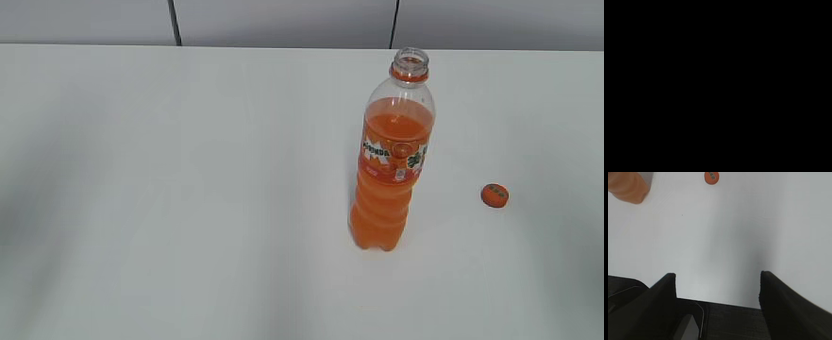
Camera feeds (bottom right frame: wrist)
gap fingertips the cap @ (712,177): 29 cm.
